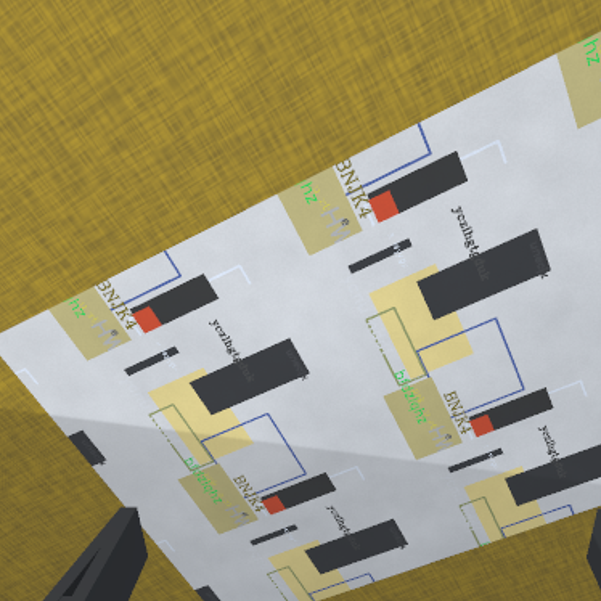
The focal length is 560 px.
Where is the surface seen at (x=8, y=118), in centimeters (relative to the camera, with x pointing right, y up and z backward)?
(-11.0, 6.8, -23.6)

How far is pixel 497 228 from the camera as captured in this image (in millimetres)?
228

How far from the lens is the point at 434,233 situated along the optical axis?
0.232 meters

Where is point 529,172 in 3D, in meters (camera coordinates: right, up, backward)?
(0.090, 0.050, -0.220)

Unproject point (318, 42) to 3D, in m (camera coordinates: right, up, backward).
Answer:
(0.008, 0.092, -0.214)

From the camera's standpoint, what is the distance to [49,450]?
289 millimetres

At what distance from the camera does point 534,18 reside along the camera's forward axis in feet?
0.667

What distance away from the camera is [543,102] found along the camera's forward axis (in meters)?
0.211

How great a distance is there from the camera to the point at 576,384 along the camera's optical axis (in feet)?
0.813

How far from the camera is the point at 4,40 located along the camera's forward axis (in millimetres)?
227

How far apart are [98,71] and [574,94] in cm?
17.6

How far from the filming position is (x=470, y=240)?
0.759ft

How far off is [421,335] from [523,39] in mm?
119

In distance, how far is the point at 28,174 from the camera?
0.242 metres
